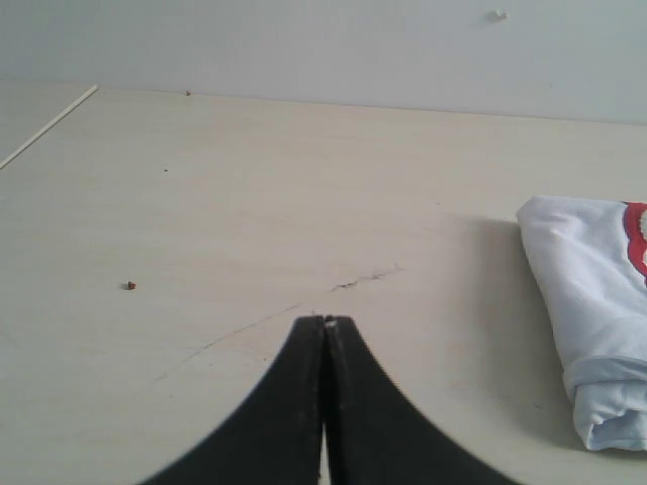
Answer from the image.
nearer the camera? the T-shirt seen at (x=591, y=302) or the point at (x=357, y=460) point at (x=357, y=460)
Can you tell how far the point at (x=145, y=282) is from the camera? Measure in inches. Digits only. 15.0
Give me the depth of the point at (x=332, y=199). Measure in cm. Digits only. 48.7
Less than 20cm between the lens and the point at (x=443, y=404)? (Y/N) N
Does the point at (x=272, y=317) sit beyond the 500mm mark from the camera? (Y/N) N
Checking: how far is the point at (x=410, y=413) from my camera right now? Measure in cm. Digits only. 7.7
